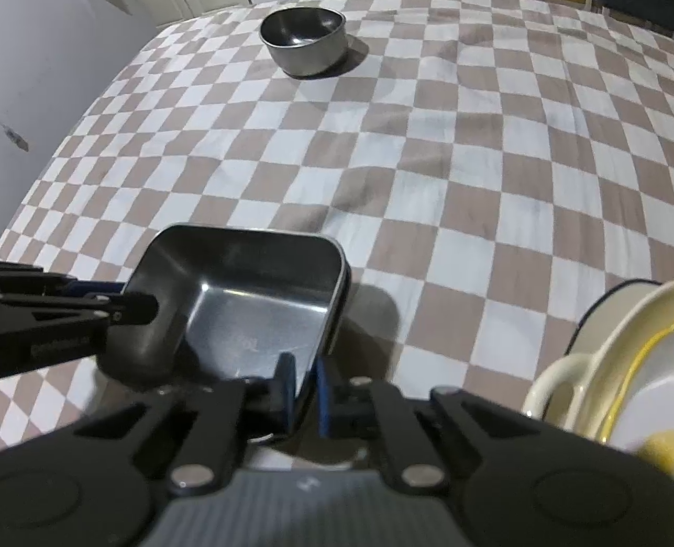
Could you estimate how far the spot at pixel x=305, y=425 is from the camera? 20.3 cm
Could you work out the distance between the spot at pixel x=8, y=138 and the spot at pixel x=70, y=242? 66.8 cm
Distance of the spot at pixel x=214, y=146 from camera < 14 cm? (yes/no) no
